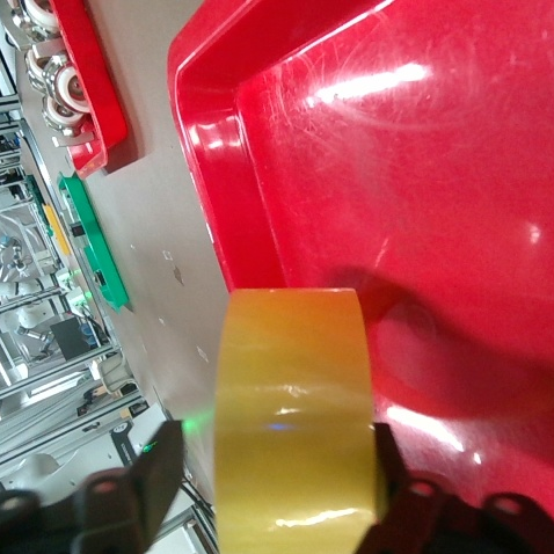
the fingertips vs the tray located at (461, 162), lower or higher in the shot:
Lower.
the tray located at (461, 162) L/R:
Right.
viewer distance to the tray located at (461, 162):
135 mm.
